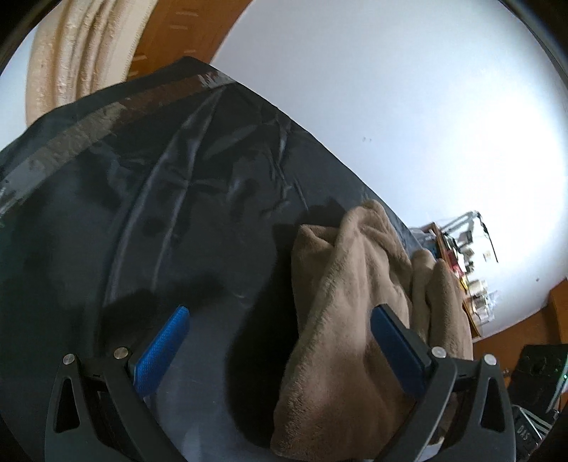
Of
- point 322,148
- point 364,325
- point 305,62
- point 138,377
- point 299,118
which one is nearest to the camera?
point 138,377

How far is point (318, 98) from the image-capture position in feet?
4.11

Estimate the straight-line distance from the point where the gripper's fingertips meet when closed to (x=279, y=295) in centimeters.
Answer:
5.7

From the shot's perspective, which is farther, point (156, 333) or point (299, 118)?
point (299, 118)

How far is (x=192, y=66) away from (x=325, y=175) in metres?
0.34

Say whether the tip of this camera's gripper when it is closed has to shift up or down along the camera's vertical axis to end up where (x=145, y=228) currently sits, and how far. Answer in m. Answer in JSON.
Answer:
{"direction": "up", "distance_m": 0.045}

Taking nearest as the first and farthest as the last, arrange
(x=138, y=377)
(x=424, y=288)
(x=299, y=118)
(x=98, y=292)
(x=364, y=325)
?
(x=138, y=377)
(x=98, y=292)
(x=364, y=325)
(x=424, y=288)
(x=299, y=118)

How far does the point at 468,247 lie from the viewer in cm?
160.2

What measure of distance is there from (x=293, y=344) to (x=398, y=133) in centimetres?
161.5

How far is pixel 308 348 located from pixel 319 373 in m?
0.02

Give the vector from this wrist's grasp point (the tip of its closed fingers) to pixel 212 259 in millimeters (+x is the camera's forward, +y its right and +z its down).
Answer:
(34, -53, -21)

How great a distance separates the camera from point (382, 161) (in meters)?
1.45

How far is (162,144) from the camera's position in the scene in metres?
0.18

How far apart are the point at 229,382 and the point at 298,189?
0.757 feet

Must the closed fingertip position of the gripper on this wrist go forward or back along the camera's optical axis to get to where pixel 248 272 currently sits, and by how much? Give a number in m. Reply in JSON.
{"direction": "forward", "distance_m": 0.048}

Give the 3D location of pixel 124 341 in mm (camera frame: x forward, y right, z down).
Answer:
(96, -93, 59)

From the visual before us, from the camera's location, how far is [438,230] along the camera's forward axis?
5.232 ft

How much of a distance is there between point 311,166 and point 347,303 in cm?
23.4

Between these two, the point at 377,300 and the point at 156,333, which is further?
the point at 377,300

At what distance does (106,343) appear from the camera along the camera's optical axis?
0.09 m

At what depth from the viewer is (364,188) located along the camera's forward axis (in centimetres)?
43.4

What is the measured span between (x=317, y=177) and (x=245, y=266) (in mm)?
204

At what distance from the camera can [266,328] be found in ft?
0.54

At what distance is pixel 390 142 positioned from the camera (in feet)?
4.36

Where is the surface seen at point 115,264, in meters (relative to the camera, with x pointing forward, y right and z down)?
(0.114, -0.109, 0.015)

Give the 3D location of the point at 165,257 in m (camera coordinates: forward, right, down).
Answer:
(0.141, -0.083, 0.010)

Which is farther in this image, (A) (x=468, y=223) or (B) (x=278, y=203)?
(A) (x=468, y=223)
